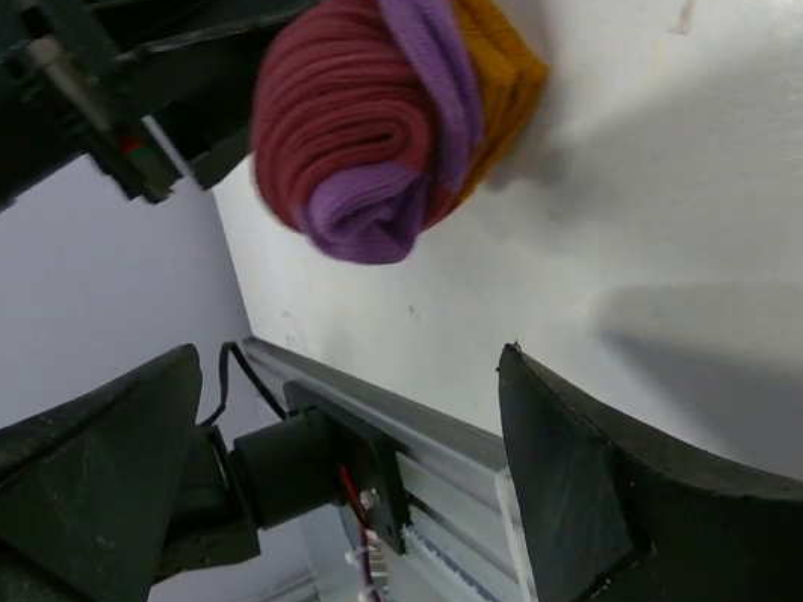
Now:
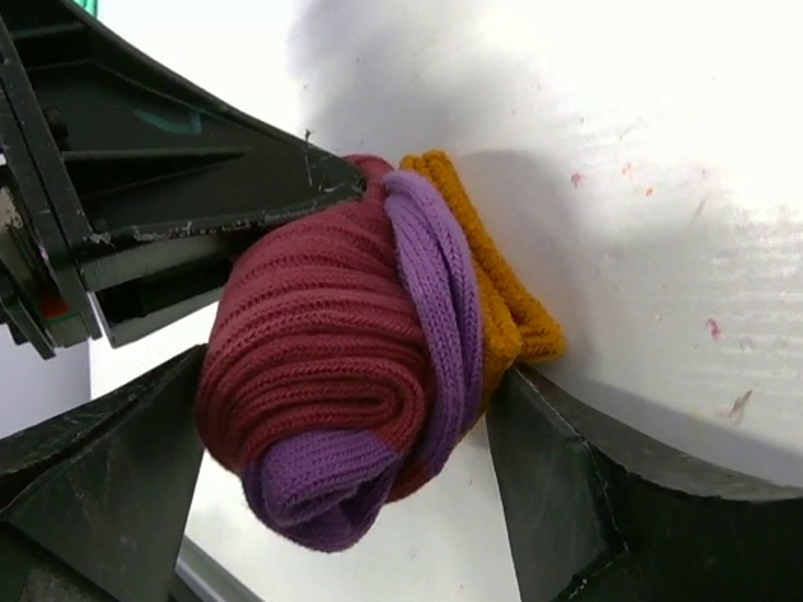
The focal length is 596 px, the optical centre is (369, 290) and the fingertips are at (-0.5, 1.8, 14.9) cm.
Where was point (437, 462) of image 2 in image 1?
[457, 178]
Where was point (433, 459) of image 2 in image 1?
[451, 175]
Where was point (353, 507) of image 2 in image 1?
[394, 228]
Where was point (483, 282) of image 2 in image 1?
[462, 18]
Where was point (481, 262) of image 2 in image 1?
out of view
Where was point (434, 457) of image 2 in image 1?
[452, 173]
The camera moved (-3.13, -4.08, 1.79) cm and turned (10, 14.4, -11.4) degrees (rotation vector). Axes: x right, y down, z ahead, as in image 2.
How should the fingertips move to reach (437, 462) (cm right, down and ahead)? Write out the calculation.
Same point in image 1: (457, 178)
Lens distortion: small
Corrected for the turn = (457, 178) rotated by (-10, -14.4, 11.4) degrees = (316, 288)
Parallax in y = 288 - 462 = -174 px
Pixels from centre = 288 - 290 = -2 px
Depth = (focal length · move down - pixels from centre · move ahead) / parallax = (596 · (-4.08) - (-2) · 1.79) / (-174) = (-2431.68 - (-3.58)) / (-174) = -2428.1 / (-174) = 14.0 cm
Right of the camera = (x - centre x) · depth / focal length = (437 - 369) · 14.0 / 596 = 1.6 cm
Down from the camera = (y - centre y) · depth / focal length = (462 - 290) · 14.0 / 596 = 4.0 cm
From the fingertips = (right, down, depth) - fingertips = (1.6, 4.0, 14.0) - (-0.5, 1.8, 14.9) = (2.1, 2.2, -0.9) cm
Between the fingers? maybe
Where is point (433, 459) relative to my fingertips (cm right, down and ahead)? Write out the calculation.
Same point in image 1: (451, 175)
Lens distortion: small
Corrected for the turn = (451, 175) rotated by (-10, -14.4, 11.4) degrees = (311, 284)
Parallax in y = 284 - 459 = -175 px
Pixels from centre = 284 - 290 = -6 px
Depth = (focal length · move down - pixels from centre · move ahead) / parallax = (596 · (-4.08) - (-6) · 1.79) / (-175) = (-2431.68 - (-10.74)) / (-175) = -2420.94 / (-175) = 13.8 cm
Right of the camera = (x - centre x) · depth / focal length = (433 - 369) · 13.8 / 596 = 1.5 cm
Down from the camera = (y - centre y) · depth / focal length = (459 - 290) · 13.8 / 596 = 3.9 cm
From the fingertips = (right, down, depth) - fingertips = (1.5, 3.9, 13.8) - (-0.5, 1.8, 14.9) = (2.0, 2.1, -1.1) cm
Between the fingers? maybe
